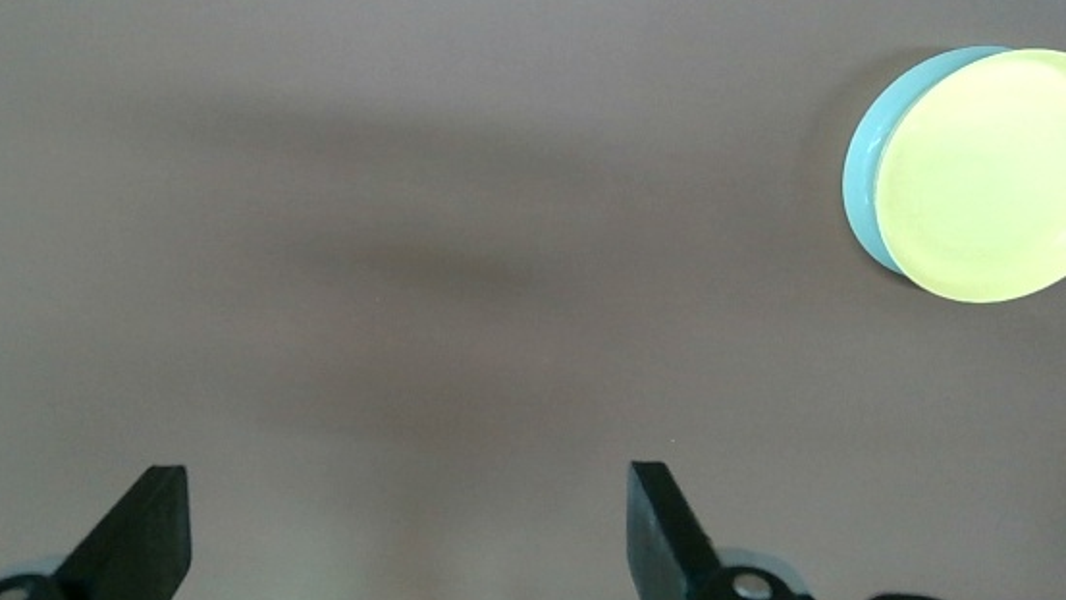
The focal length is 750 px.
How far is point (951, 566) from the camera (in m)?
0.658
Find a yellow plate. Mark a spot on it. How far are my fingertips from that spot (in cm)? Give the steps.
Where the fingertips would meet: pixel (408, 480), depth ≈ 16.4 cm
Yellow plate: pixel (989, 174), depth ≈ 50.7 cm
Forward = object depth − fingertip depth = 50.7 − 16.4 = 34.3 cm
Right of the fingertips ≈ 37.7 cm
Down from the fingertips ≈ -7.8 cm
Distance = √(forward² + right² + down²) = √(34.3² + 37.7² + (-7.8)²) = 51.6 cm
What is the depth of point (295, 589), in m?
0.662
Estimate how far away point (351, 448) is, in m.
0.620
